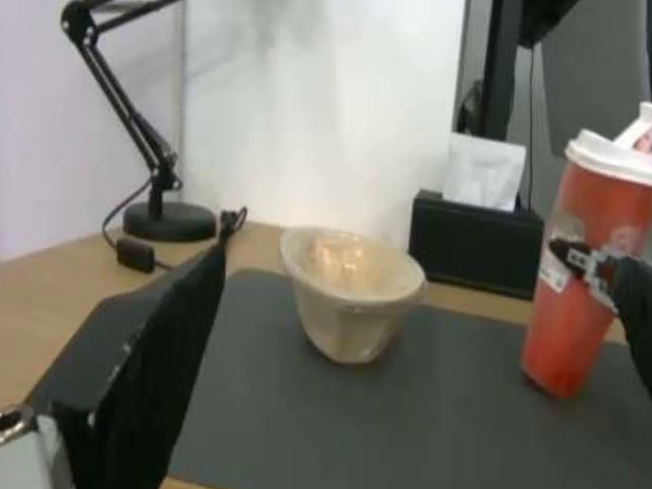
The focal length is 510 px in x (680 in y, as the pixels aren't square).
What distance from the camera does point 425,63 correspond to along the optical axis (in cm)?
87.8

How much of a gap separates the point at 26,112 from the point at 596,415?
1.10 metres

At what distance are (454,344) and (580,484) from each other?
0.21 meters

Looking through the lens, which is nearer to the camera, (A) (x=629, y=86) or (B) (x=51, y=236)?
(B) (x=51, y=236)

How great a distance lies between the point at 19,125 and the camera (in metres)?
1.08

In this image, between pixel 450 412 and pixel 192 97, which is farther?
pixel 192 97

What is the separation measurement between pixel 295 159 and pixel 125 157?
1.118 ft

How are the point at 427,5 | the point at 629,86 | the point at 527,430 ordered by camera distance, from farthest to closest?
the point at 629,86 → the point at 427,5 → the point at 527,430

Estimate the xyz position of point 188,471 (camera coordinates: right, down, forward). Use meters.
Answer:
(-0.092, 0.115, 0.344)

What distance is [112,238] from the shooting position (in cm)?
79.8

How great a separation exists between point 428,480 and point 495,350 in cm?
23.4

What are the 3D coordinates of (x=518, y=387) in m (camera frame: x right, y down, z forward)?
(0.188, 0.105, 0.471)

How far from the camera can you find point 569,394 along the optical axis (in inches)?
18.19

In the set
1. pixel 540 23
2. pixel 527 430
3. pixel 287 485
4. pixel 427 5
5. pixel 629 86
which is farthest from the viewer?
pixel 629 86

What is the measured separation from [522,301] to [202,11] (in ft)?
2.29

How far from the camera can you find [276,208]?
3.220ft

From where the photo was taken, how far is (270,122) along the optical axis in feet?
3.18

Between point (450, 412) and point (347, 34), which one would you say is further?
point (347, 34)

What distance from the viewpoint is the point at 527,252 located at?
0.71 meters

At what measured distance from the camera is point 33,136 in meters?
1.07

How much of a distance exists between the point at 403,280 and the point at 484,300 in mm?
224

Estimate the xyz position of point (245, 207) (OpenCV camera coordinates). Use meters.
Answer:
(-0.139, -0.048, 0.907)

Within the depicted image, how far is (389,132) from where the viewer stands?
2.979 feet
